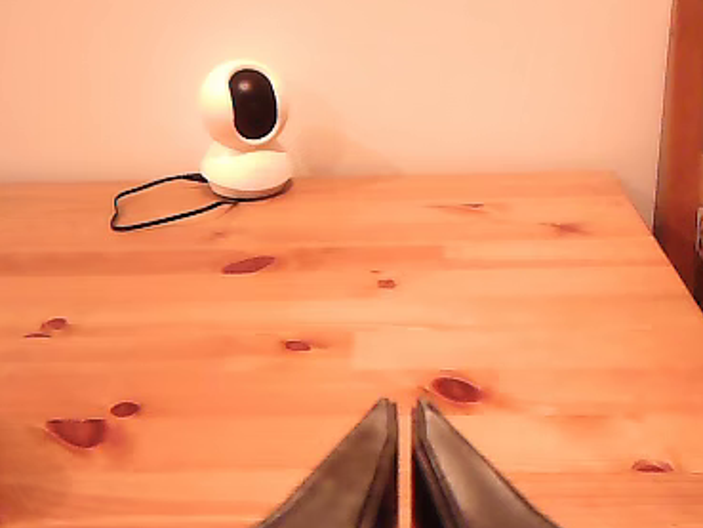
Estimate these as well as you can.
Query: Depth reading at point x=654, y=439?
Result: 42.5 centimeters
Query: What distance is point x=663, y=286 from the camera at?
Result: 58.9 centimeters
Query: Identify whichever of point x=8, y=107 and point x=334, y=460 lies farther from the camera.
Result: point x=8, y=107
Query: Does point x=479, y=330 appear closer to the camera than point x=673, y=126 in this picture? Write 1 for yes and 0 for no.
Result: 1
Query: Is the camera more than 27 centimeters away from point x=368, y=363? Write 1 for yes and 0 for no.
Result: 1
